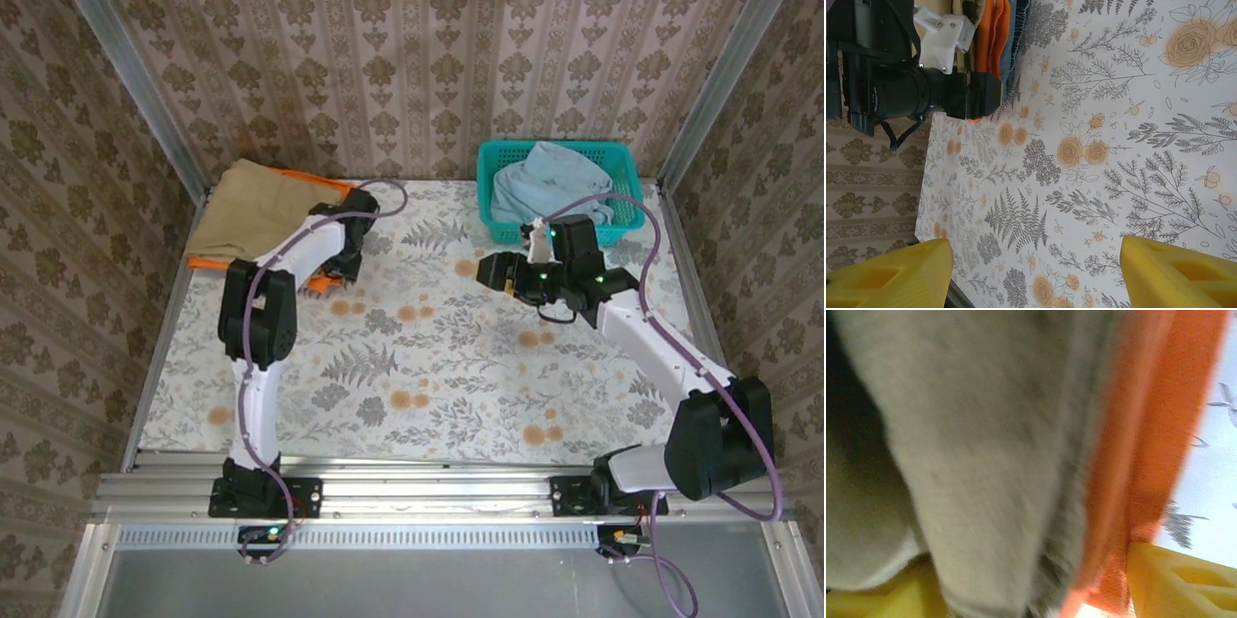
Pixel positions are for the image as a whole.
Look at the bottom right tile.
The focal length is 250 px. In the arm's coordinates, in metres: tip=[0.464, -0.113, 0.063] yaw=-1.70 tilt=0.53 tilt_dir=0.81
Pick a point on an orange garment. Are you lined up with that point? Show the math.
Orange garment: at (1153, 425)
Spot straight below the gripper: (1038, 555)
Gap right in the image ≈ 0.036 m
Gap up in the image ≈ 0.048 m
Image right, in the arm's axes = (cos(yaw), sin(yaw)) = (cos(-1.70), sin(-1.70)) = (-0.129, -0.992)
Image up, in the arm's axes = (-sin(yaw), cos(yaw)) = (0.992, -0.129)
Move = gap right * image right + gap up * image up = 0.036 * (-0.129, -0.992) + 0.048 * (0.992, -0.129) = (0.043, -0.042) m
Target = tip + move = (0.464, -0.113) + (0.043, -0.042) = (0.507, -0.155) m
Length of the move = sqrt(0.043^2 + (-0.042)^2) = 0.060 m
Lined up (within 0.02 m)? 0.060 >= 0.02, so no
